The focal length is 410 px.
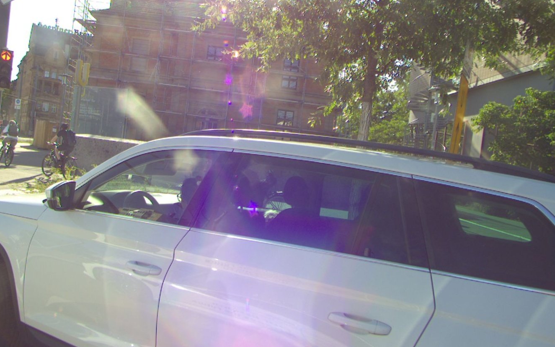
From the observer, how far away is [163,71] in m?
32.4

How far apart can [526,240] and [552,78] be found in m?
3.32

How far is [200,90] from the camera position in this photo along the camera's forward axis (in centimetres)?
3147

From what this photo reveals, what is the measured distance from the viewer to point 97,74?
31.9 metres

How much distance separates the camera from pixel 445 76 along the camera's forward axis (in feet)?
14.8

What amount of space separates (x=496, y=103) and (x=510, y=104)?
1.19m

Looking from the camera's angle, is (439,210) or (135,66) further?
(135,66)

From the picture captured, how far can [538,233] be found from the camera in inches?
61.1

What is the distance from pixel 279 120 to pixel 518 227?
105 ft

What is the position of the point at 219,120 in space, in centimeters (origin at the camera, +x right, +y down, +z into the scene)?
(-451, -397, 3158)

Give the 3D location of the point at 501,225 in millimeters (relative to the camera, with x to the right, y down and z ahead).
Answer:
(773, 172, 1540)

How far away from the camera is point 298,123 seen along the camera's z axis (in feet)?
109

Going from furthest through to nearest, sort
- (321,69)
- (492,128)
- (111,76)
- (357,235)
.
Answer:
1. (111,76)
2. (492,128)
3. (321,69)
4. (357,235)

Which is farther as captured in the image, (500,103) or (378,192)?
(500,103)

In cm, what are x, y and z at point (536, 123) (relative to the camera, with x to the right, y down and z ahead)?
(1201, -225, 2072)

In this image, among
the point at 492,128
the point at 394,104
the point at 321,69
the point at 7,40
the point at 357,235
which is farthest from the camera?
the point at 492,128

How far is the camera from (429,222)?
1638 millimetres

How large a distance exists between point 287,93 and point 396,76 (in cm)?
2845

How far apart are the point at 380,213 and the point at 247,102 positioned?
31104mm

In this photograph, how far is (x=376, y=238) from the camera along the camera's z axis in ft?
10.2

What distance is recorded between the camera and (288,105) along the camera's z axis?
33.4 meters

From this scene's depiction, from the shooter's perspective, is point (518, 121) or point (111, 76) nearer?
point (518, 121)

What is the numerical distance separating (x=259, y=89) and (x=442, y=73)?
29.1m
